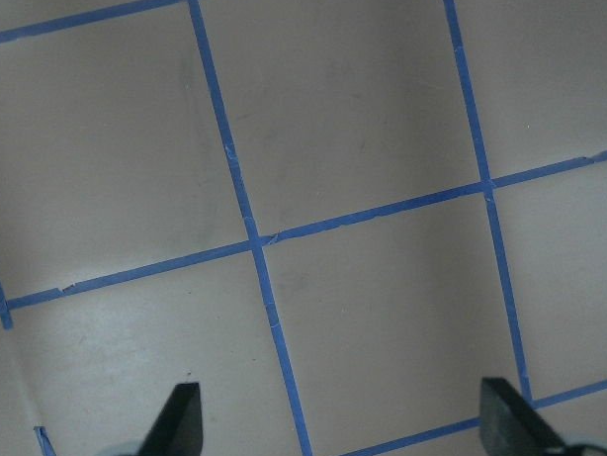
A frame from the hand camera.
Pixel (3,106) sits 417 mm from the camera.
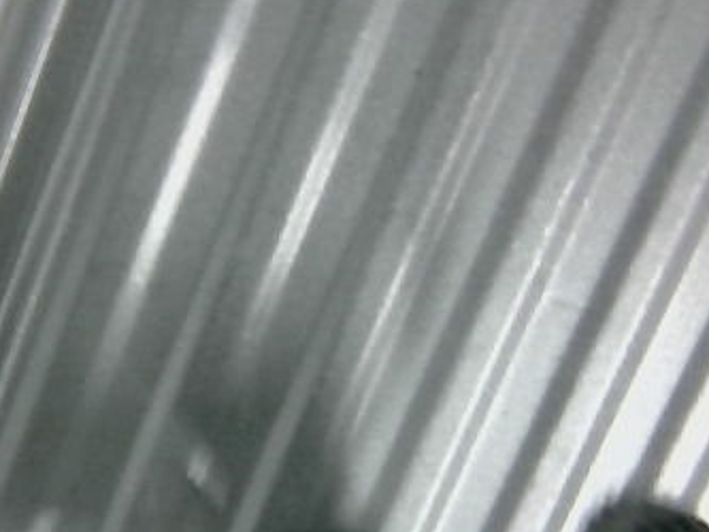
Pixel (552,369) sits 163 mm from the camera.
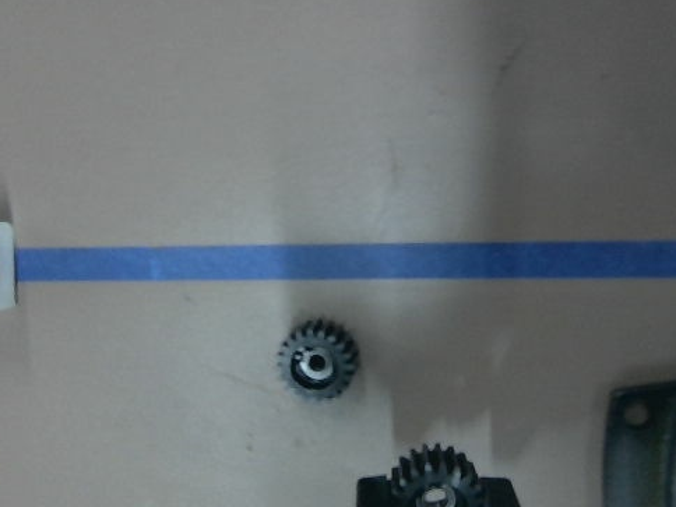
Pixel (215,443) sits 196 mm from the camera.
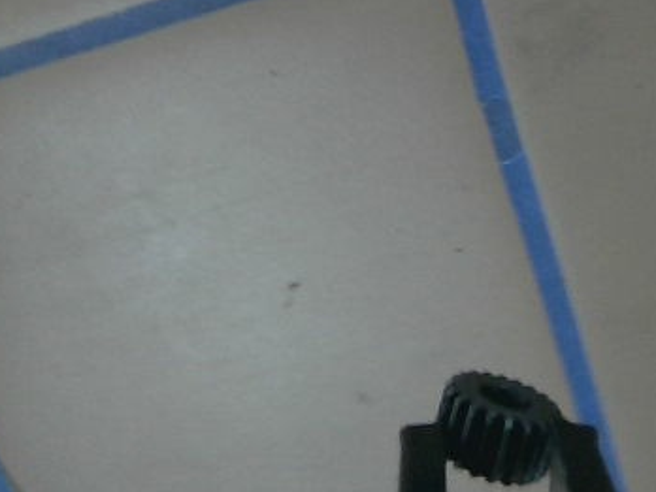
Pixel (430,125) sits 307 mm from the camera.
